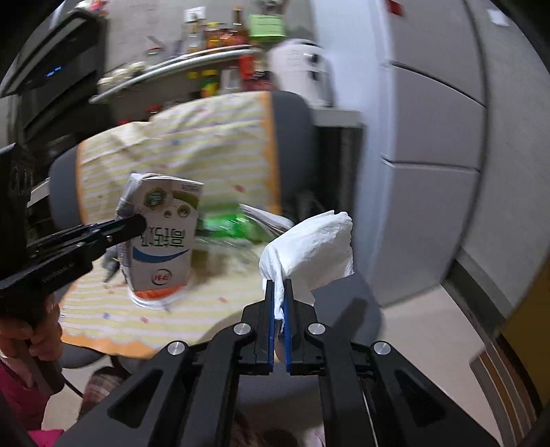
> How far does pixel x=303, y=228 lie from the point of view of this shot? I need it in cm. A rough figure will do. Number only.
16
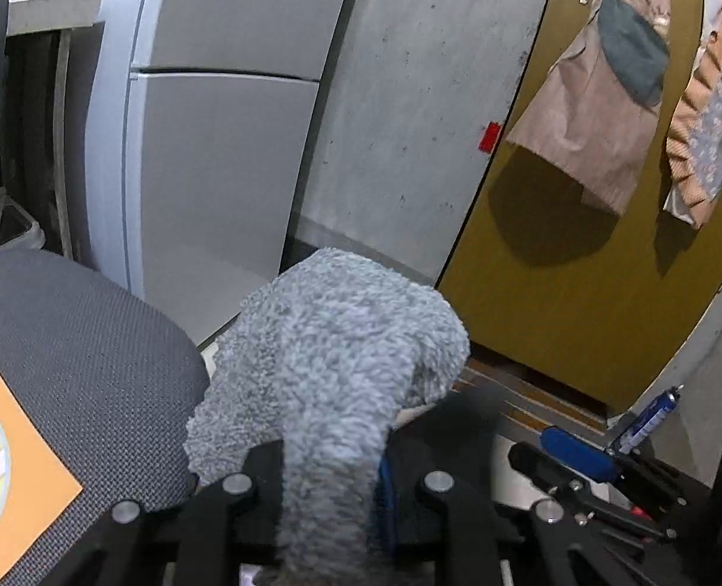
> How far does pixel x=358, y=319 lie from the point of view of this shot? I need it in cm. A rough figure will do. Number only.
10
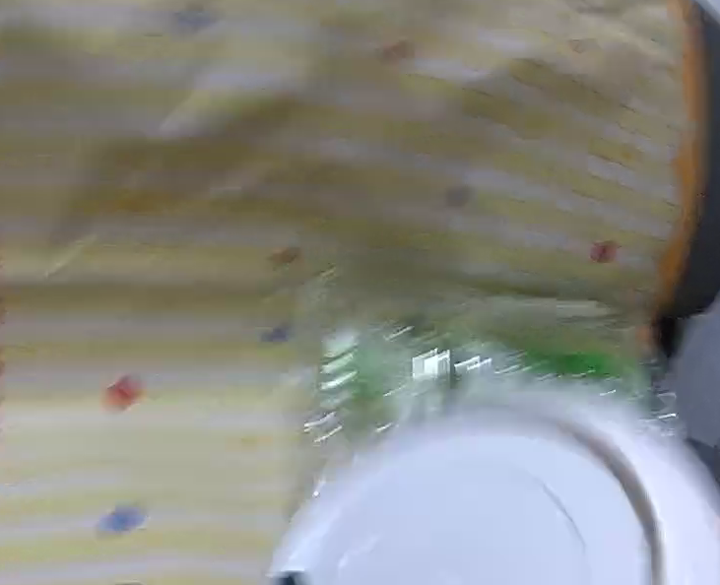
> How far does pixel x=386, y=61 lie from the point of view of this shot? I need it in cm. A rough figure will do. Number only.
29
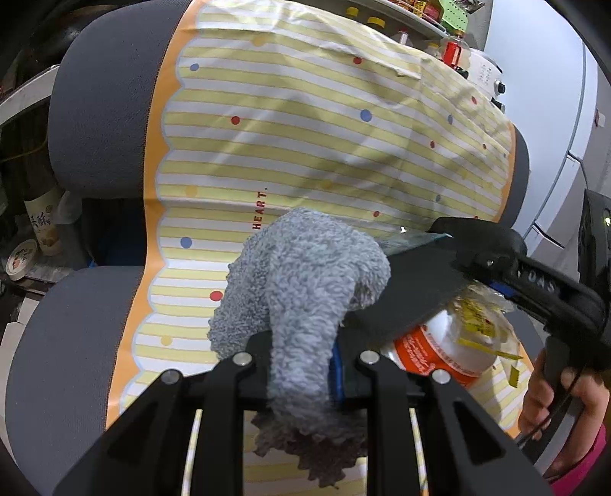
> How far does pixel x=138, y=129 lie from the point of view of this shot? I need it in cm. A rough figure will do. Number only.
18
